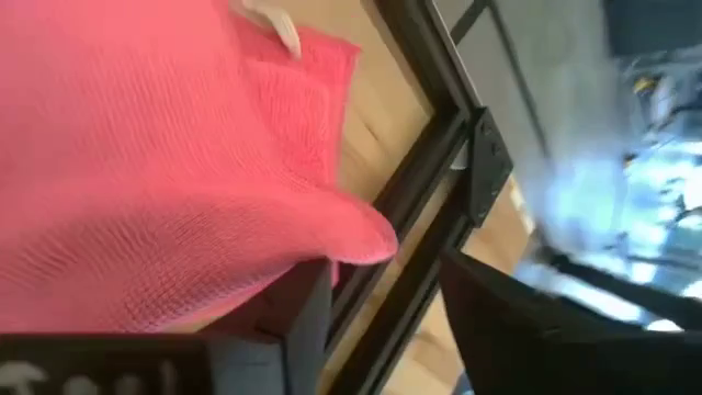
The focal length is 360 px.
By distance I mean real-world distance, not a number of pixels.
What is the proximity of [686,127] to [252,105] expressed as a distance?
4.539 m

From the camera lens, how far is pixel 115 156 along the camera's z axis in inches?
4.82

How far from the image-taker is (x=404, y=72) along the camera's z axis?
8.70 inches

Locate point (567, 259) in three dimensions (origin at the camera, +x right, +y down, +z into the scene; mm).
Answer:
(1550, 439, 2559)

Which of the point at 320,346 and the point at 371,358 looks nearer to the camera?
the point at 320,346

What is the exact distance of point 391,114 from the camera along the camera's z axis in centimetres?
22.0

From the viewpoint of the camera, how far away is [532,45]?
6.239 ft

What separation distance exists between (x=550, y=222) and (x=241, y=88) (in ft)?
8.691

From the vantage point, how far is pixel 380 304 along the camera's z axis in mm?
228

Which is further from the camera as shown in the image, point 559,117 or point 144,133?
point 559,117

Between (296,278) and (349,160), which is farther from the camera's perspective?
(349,160)

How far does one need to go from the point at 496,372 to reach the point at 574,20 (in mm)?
2723

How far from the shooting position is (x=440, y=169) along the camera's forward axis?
0.228 m

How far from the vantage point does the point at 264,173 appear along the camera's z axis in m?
0.155

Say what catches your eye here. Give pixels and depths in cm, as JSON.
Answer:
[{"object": "black frame rail", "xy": [432, 154], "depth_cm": 22.6}]

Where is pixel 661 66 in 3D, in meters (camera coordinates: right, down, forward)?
(2.368, -1.017, 2.707)

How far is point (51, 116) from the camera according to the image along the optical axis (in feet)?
0.368

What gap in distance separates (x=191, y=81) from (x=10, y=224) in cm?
7.3
